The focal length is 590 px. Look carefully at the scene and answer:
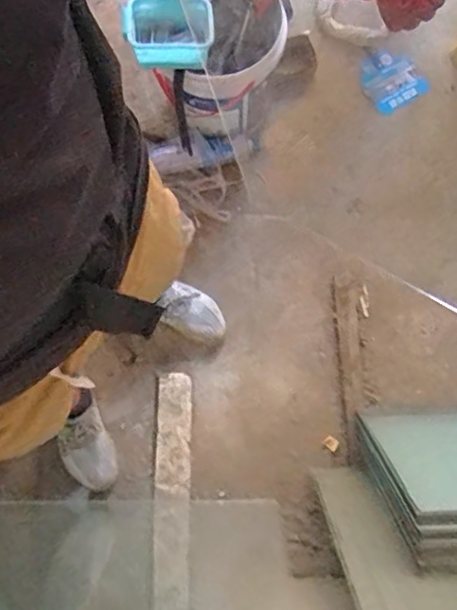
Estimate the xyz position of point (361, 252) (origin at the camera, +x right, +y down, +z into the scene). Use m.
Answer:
(0.350, -0.142, 1.535)

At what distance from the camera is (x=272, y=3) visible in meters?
1.271

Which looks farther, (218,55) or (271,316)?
(271,316)

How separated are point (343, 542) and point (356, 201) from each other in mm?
840

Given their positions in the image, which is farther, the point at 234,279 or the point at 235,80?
the point at 234,279

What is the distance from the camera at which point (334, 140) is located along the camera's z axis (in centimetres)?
158.4

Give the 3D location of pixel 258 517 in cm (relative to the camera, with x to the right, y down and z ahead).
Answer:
(7.2, 47.2, 142.9)

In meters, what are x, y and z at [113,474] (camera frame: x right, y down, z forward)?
(-0.253, 0.365, 1.395)

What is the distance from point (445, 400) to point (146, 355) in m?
0.732

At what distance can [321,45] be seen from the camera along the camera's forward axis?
159.3 centimetres

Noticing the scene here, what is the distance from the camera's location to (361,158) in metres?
1.581

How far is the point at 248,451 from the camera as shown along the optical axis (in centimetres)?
147.7

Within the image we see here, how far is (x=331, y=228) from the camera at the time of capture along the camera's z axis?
154.9 cm

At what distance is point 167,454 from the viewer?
1437mm

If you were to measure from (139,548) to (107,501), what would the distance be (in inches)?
4.97

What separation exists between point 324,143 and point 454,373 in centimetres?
68.6

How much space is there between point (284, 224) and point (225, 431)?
1.757 feet

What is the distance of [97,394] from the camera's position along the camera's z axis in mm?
1472

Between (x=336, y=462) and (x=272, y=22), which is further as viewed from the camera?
(x=336, y=462)

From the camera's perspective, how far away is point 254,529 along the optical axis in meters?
1.432

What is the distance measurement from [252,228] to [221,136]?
0.252m
